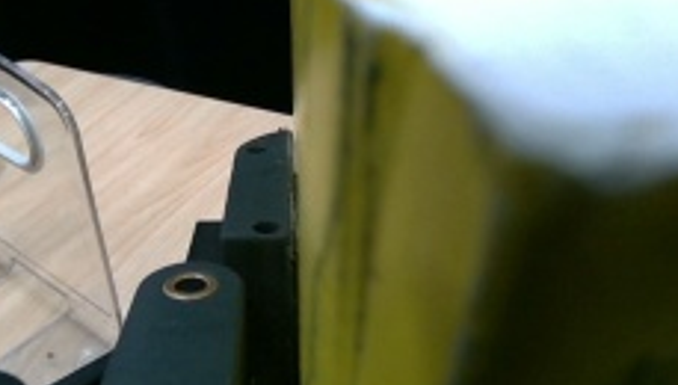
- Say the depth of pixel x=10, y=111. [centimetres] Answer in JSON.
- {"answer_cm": 27.1}
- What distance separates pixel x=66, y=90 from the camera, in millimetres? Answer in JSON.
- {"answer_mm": 555}
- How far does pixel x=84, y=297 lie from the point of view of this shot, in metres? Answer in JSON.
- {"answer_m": 0.325}
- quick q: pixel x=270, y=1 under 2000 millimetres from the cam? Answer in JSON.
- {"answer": true}
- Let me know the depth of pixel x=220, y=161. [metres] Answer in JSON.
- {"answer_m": 0.474}
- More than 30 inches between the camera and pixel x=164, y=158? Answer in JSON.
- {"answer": false}
